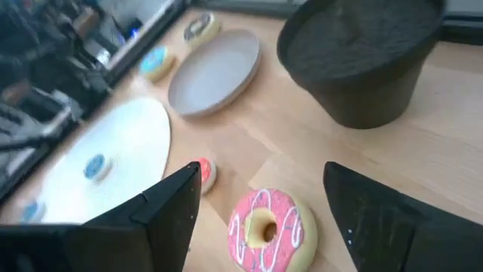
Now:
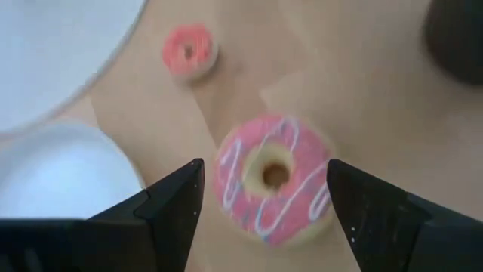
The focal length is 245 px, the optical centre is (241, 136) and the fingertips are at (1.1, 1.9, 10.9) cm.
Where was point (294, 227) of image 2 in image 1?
[286, 258]
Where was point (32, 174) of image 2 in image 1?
out of view
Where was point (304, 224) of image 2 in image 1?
[292, 253]
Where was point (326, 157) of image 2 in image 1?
[291, 203]
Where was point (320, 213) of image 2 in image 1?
[299, 240]
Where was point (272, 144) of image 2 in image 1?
[257, 209]
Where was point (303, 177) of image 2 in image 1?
[282, 220]
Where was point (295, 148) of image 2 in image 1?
[271, 205]
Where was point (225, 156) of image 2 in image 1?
[231, 228]
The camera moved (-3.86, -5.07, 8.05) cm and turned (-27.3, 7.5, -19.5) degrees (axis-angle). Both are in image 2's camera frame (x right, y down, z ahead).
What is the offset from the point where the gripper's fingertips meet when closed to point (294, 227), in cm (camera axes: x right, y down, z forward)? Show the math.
In image 1: (286, 258)
Lens distortion: small
With the camera's turn undone = (286, 258) rotated by (27.3, -7.5, 19.5) degrees = (231, 136)
Parallax in y = 136 − 227 = -91 px
Pixels from centre = 136 − 136 = 0 px
Depth = (focal length × move down − pixels from centre × move ahead) ÷ parallax = (245 × (-5.07) − 0 × 8.05) ÷ (-91) = (-1242.15 − 0) ÷ (-91) = -1242.15 ÷ (-91) = 13.7 cm
Right of the camera = (x − centre x) × depth ÷ focal length = (294 − 241) × 13.7 ÷ 245 = 3.0 cm
Down from the camera = (y − centre y) × depth ÷ focal length = (227 − 136) × 13.7 ÷ 245 = 5.1 cm
From the fingertips = (right, down, depth) − fingertips = (3.0, 5.1, 13.7) − (1.1, 1.9, 10.9) = (1.9, 3.2, 2.8) cm
Between the fingers? no
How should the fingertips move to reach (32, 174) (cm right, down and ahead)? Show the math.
In image 1: out of view, so can't triangulate
Depth ≈ 21.8 cm
Right of the camera ≈ -18.9 cm
Down from the camera ≈ 3.4 cm
From the fingertips = (right, down, depth) − fingertips = (-18.9, 3.4, 21.8) − (1.1, 1.9, 10.9) = (-20.0, 1.5, 10.9) cm
Between the fingers? no
